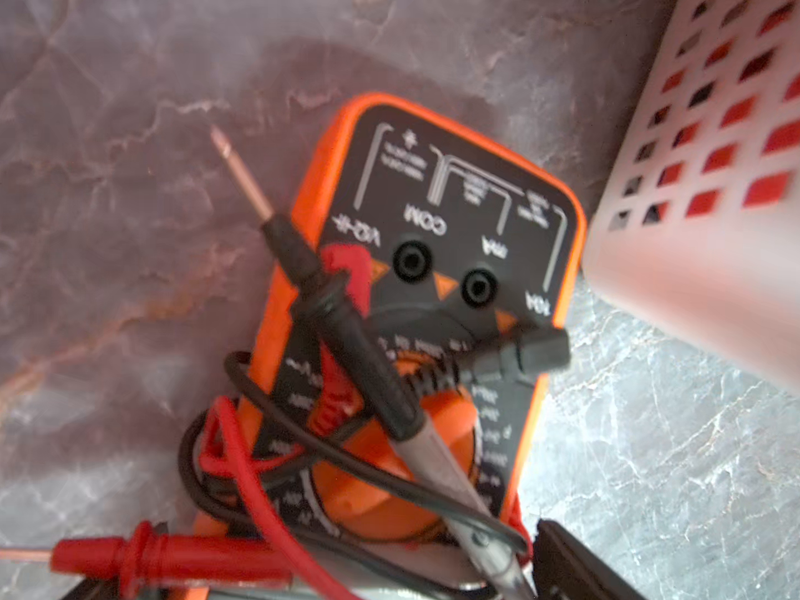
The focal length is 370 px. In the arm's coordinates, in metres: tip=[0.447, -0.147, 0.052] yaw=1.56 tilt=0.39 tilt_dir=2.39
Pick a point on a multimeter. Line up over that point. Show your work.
Multimeter: at (453, 191)
Where the gripper would land: (319, 465)
Gap right in the picture ≈ 0.025 m
Gap up in the picture ≈ 0.081 m
Picture right, in the arm's axes = (cos(yaw), sin(yaw)) = (cos(1.56), sin(1.56)) = (0.011, 1.000)
Picture up, in the arm's axes = (-sin(yaw), cos(yaw)) = (-1.000, 0.011)
Move = gap right × picture right + gap up × picture up = 0.025 × (0.011, 1.000) + 0.081 × (-1.000, 0.011) = (-0.081, 0.026) m
Goal = tip + move = (0.447, -0.147) + (-0.081, 0.026) = (0.366, -0.121) m
Distance to move = √((-0.081)² + 0.026²) = 0.085 m
Lined up before moving (within 0.02 m)? 0.085 ≥ 0.02, so no
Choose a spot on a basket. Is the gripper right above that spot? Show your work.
Basket: at (741, 276)
Where the gripper would land: (319, 465)
Gap right in the picture ≈ 0.078 m
Gap up in the picture ≈ 0.063 m
Picture right, in the arm's axes = (cos(yaw), sin(yaw)) = (cos(1.56), sin(1.56)) = (0.011, 1.000)
Picture up, in the arm's axes = (-sin(yaw), cos(yaw)) = (-1.000, 0.011)
Move = gap right × picture right + gap up × picture up = 0.078 × (0.011, 1.000) + 0.063 × (-1.000, 0.011) = (-0.062, 0.079) m
Goal = tip + move = (0.447, -0.147) + (-0.062, 0.079) = (0.385, -0.068) m
Distance to move = √((-0.062)² + 0.079²) = 0.100 m
Lined up (within 0.02 m)? 0.100 ≥ 0.02, so no
